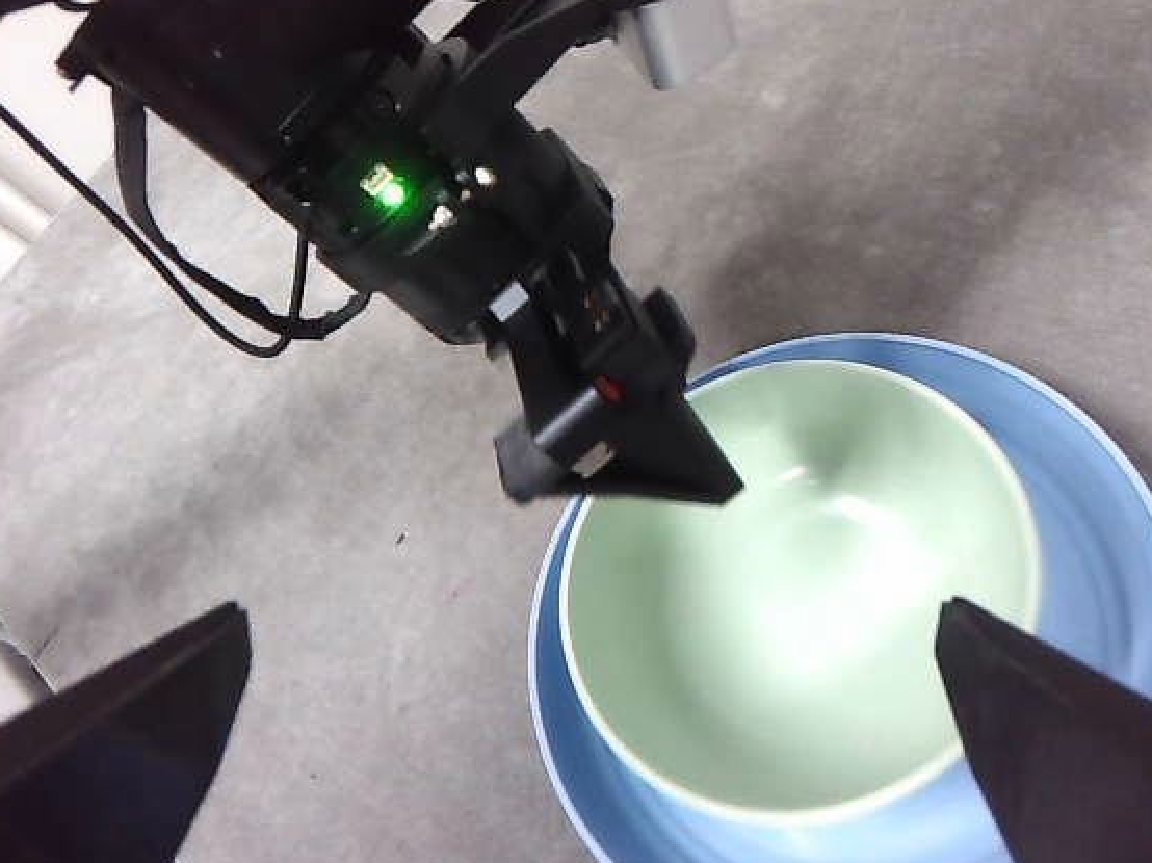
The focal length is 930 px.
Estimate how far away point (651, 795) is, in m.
0.30
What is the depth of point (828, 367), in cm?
29.0
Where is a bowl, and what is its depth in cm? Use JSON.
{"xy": [805, 597], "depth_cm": 31.7}
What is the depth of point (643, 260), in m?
0.43
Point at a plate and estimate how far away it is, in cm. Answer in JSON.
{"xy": [1117, 535], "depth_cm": 27.6}
